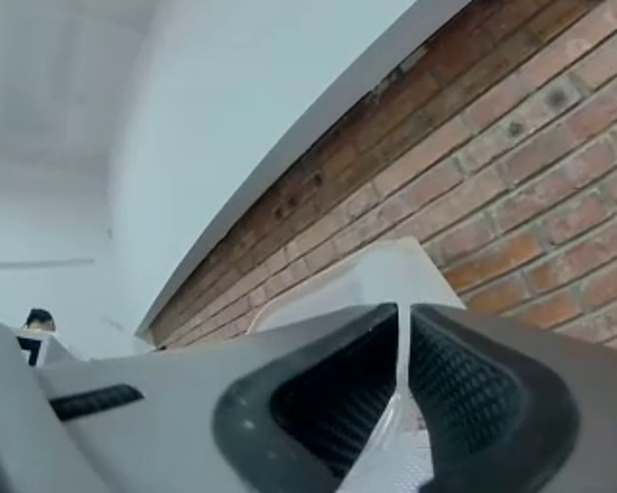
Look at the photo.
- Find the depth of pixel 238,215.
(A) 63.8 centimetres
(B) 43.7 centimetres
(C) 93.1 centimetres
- (C)
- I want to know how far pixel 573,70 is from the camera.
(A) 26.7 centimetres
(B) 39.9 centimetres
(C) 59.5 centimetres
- (A)
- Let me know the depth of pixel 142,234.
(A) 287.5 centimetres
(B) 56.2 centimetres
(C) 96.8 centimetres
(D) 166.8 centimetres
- (D)
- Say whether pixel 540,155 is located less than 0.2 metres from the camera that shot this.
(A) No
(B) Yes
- (A)
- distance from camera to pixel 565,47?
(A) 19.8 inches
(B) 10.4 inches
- (B)
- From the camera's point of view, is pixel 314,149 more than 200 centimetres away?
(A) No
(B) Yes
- (A)
